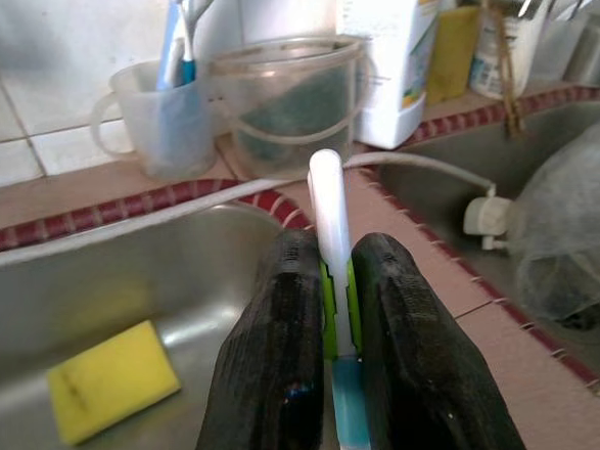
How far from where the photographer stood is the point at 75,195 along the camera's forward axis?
0.33 metres

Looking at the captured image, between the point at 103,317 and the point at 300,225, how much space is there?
7.79 inches

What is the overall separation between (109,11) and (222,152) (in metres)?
0.14

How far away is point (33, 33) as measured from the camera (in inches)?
11.75

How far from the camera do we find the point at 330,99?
0.31 metres

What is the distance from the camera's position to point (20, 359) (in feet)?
1.13

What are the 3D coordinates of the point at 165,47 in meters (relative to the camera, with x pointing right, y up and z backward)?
(-0.094, 0.123, -0.284)

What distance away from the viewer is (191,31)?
0.27 m

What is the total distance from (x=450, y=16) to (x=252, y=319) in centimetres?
44.2

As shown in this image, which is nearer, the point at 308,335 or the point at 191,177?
the point at 308,335

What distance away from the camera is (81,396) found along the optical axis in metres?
0.34

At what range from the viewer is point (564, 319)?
16.56 inches

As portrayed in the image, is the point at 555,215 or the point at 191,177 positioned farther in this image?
the point at 555,215

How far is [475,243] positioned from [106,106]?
1.397 ft

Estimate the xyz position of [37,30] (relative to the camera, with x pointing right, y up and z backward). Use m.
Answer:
(-0.192, 0.143, -0.298)

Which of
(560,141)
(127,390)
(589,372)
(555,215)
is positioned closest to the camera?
(589,372)

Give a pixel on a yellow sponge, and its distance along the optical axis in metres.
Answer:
(109, 379), 0.346 metres

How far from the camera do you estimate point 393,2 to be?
1.011ft
